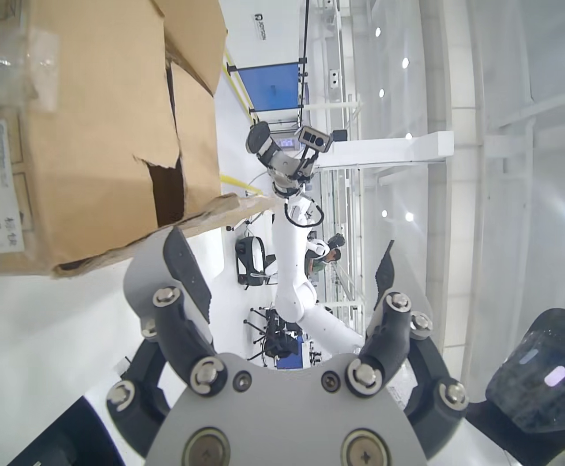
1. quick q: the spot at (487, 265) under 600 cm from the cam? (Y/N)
Y
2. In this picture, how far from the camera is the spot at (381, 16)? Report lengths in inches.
approx. 181.1 in
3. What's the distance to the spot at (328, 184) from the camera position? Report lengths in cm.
approx. 650.1 cm
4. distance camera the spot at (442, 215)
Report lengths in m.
approx. 4.487 m
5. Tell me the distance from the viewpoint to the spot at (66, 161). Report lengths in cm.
approx. 11.7 cm
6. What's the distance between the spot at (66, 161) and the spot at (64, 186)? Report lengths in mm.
approx. 15 mm
